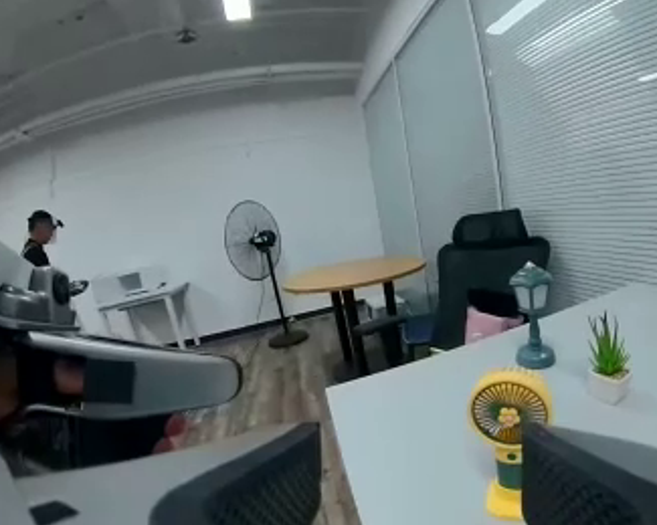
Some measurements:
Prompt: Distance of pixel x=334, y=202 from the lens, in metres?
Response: 3.412 m.

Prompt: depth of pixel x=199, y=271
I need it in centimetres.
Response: 336.2 cm.

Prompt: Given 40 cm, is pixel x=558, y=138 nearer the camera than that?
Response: No.

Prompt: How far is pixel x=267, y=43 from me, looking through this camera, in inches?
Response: 117.6 in.

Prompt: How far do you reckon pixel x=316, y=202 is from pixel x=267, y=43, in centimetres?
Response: 181.9 cm.

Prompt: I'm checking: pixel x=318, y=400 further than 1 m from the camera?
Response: Yes.

